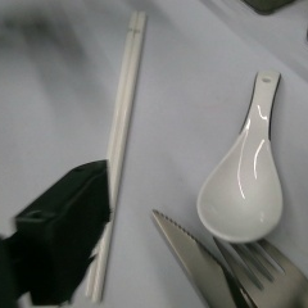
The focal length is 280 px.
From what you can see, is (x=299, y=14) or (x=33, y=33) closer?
(x=299, y=14)

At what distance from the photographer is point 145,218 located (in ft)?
0.538

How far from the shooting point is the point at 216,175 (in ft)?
0.520

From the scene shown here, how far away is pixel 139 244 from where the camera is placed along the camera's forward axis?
15.7cm

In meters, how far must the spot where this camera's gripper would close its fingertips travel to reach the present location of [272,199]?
0.055

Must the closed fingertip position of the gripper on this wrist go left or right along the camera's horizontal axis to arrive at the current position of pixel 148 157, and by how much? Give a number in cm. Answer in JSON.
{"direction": "left", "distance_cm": 2.7}

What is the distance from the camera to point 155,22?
26.8cm

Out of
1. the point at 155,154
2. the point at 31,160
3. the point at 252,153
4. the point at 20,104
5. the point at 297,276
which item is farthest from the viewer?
the point at 20,104

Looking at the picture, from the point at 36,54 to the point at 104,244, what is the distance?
8.11 inches

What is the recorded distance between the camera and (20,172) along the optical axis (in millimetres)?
207

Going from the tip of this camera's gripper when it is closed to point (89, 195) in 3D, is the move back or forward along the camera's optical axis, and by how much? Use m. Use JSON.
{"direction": "back", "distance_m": 0.031}

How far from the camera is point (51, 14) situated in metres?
0.316

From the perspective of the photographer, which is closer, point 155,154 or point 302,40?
point 155,154

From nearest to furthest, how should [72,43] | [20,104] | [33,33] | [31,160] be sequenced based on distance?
[31,160], [20,104], [72,43], [33,33]

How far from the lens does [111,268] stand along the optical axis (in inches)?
6.06

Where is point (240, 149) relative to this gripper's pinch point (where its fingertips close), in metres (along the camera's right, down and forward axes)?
(0.029, -0.009, 0.055)

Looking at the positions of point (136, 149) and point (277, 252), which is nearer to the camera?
point (277, 252)

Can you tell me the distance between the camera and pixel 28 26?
31.2cm

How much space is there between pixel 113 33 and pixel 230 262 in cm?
23.1

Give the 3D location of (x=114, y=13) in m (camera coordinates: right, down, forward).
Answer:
(-0.039, -0.143, 0.291)

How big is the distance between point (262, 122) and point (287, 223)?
0.063m

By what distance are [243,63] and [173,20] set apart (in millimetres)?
91

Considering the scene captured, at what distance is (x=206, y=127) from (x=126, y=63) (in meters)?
0.101

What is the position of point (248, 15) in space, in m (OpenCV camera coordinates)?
(0.085, -0.125, 0.242)

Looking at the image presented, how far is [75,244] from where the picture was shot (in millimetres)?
71

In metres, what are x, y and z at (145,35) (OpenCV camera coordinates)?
(-0.007, -0.110, 0.260)

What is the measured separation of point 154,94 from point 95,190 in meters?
0.146
